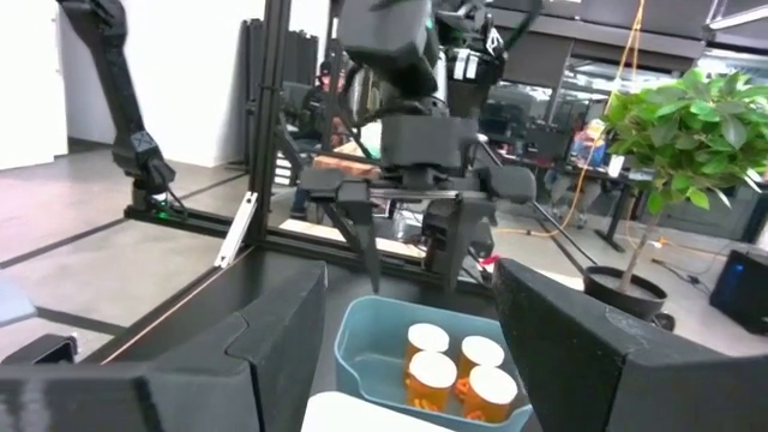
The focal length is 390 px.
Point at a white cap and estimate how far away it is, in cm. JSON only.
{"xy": [433, 370], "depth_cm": 38.8}
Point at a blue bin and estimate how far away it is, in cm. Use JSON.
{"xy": [379, 317], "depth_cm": 48.2}
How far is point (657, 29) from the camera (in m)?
3.808
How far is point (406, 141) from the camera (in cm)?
25.9
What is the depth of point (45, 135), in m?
3.572
